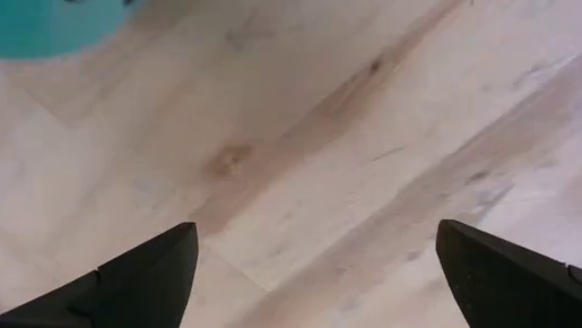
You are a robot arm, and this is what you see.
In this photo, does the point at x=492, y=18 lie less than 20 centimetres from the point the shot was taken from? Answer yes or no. yes
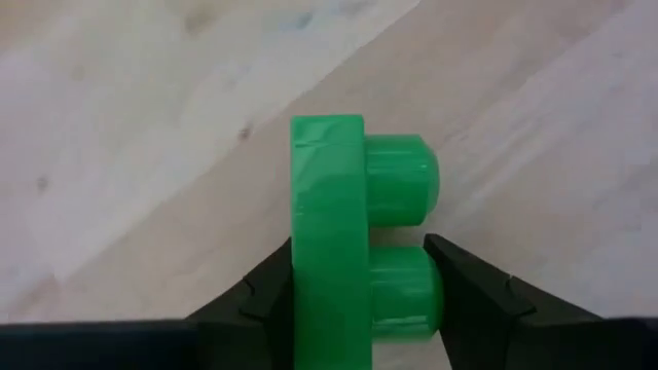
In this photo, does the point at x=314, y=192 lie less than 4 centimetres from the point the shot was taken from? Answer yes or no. no
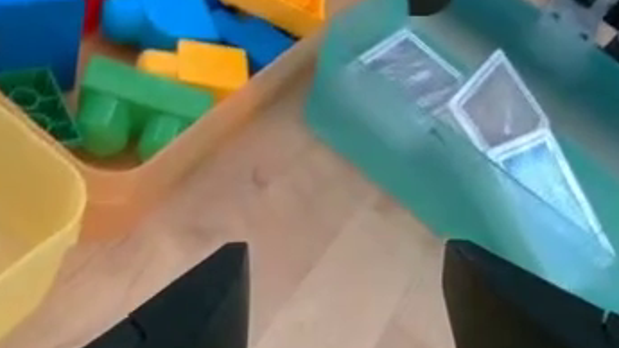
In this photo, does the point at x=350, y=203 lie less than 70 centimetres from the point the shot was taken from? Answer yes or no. yes
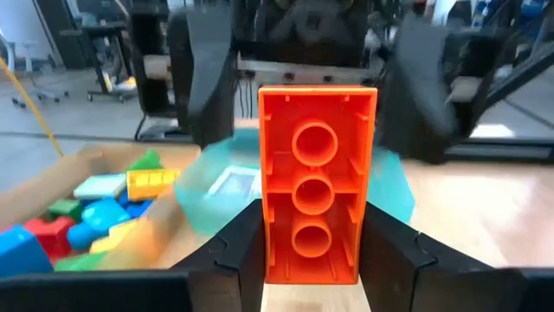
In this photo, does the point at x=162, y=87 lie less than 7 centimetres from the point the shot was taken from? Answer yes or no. no
